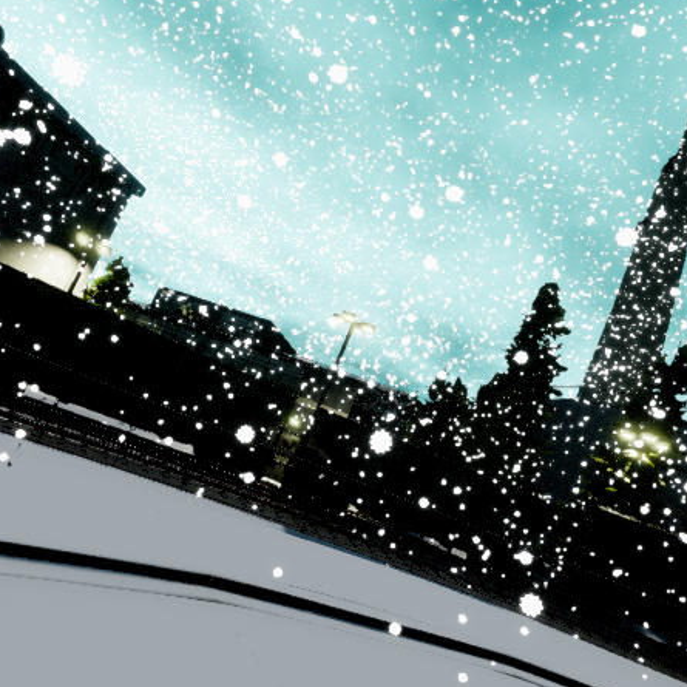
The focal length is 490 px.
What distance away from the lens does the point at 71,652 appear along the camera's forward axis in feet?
14.9

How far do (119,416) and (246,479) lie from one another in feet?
42.0

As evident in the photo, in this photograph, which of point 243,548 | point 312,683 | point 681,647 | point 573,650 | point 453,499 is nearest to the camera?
point 312,683

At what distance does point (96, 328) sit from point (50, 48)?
50.3 feet

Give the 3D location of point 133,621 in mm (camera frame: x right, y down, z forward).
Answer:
(-2450, 3295, 5606)

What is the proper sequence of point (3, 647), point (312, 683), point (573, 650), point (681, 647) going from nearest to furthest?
point (3, 647)
point (312, 683)
point (573, 650)
point (681, 647)

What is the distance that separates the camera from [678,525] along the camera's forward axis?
29.3m

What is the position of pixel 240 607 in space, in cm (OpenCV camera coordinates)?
(-158, 410, 728)

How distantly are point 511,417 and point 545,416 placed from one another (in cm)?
397

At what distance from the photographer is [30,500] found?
7778 mm

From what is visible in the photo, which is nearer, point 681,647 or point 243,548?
point 243,548

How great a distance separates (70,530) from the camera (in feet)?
23.3

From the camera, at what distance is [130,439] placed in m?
19.7

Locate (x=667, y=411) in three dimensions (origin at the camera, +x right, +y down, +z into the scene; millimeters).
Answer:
(18668, 4044, 27040)

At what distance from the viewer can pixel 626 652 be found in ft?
52.0

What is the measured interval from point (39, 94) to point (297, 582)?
3278 centimetres

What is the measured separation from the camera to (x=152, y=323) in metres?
37.5

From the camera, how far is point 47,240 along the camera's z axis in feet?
112

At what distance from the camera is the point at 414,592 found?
39.7 ft

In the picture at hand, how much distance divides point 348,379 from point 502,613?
61.7ft

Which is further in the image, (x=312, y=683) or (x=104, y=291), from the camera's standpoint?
(x=104, y=291)

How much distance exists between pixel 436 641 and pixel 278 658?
4.46 metres
